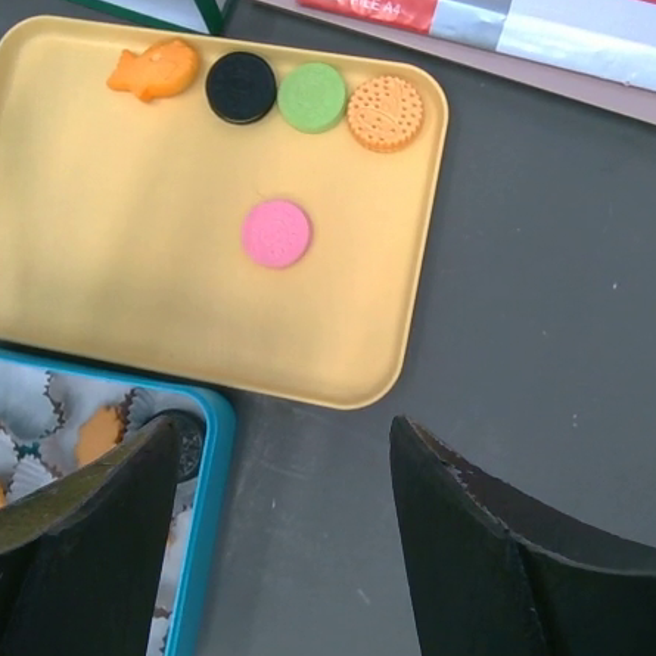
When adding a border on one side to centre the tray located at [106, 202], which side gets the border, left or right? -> left
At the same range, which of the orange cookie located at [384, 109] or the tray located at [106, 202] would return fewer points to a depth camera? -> the orange cookie
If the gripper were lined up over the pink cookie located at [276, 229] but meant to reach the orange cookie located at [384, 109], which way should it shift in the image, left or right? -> right
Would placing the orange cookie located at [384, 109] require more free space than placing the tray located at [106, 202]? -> no
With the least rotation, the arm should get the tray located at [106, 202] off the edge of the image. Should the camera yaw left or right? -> right
